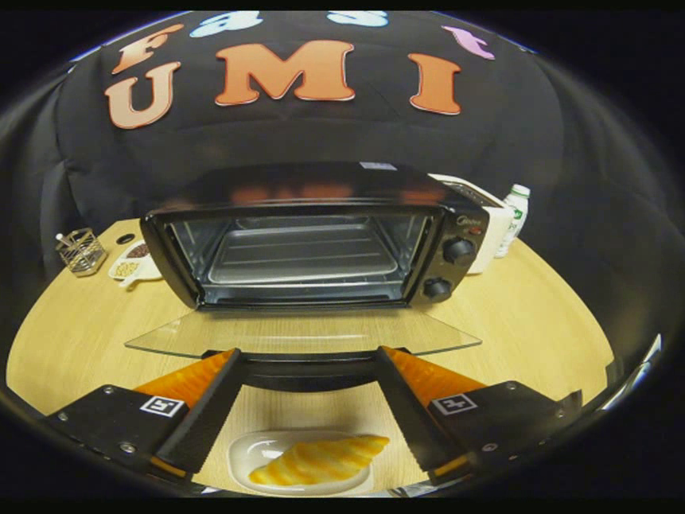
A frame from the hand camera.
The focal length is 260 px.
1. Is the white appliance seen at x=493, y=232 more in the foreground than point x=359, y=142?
yes
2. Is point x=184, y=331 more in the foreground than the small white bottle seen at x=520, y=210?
yes
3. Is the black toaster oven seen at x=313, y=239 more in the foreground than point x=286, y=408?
no
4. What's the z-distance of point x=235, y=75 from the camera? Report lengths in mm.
456
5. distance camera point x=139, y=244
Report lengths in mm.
487
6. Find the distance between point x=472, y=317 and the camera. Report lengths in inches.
14.6
